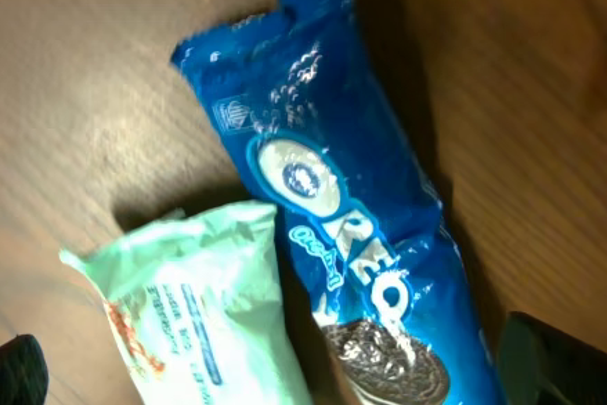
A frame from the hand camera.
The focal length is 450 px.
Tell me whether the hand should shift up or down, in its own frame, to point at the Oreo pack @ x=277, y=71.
up
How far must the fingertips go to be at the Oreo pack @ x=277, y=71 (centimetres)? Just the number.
7.4
